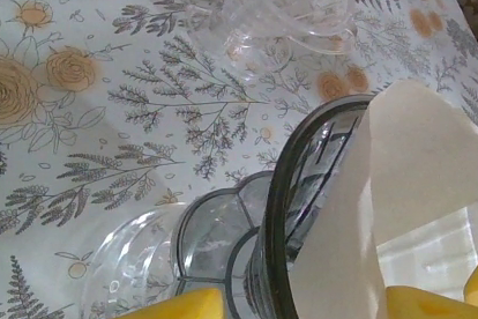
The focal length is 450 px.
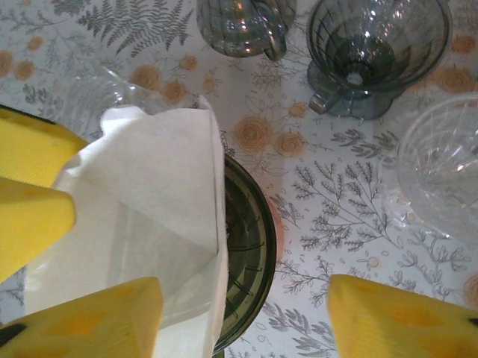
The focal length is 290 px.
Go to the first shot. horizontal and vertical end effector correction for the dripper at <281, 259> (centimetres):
left by 0.5, up by 0.1
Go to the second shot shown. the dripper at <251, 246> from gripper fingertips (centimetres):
4.9
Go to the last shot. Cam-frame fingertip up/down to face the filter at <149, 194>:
up
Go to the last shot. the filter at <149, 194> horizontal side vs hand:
left
